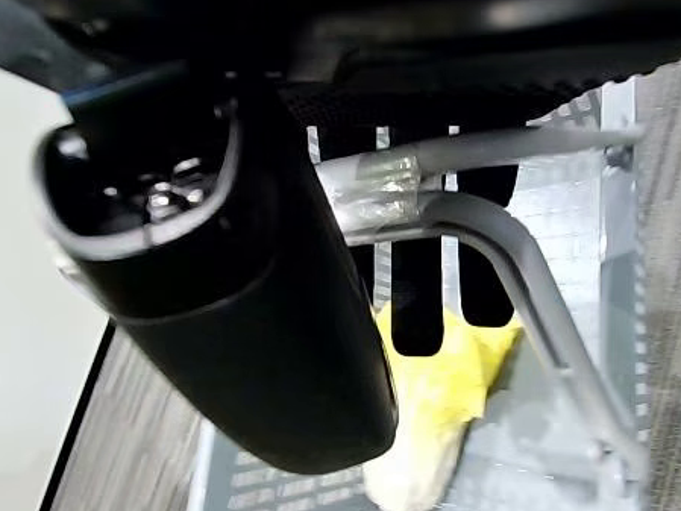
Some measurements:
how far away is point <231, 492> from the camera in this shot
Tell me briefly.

About 0.325 metres.

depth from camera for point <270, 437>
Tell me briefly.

Estimated at 0.072 metres.

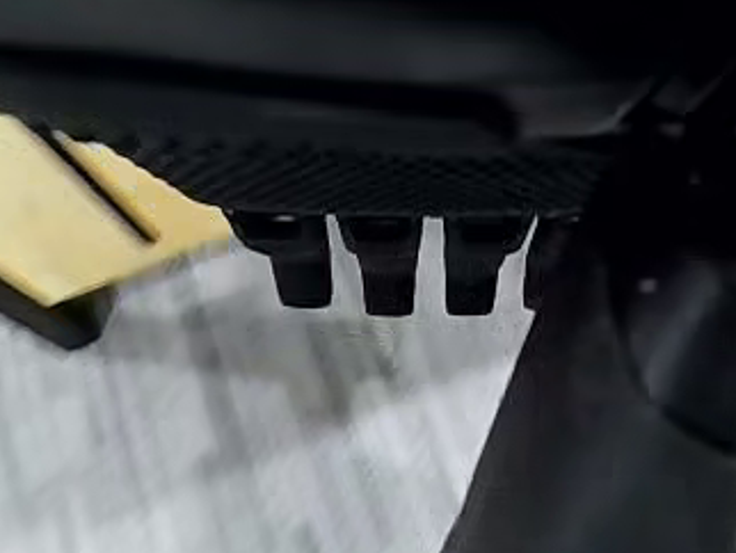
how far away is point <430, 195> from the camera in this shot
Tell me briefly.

About 0.080 metres.

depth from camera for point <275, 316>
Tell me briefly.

Estimated at 0.720 metres.

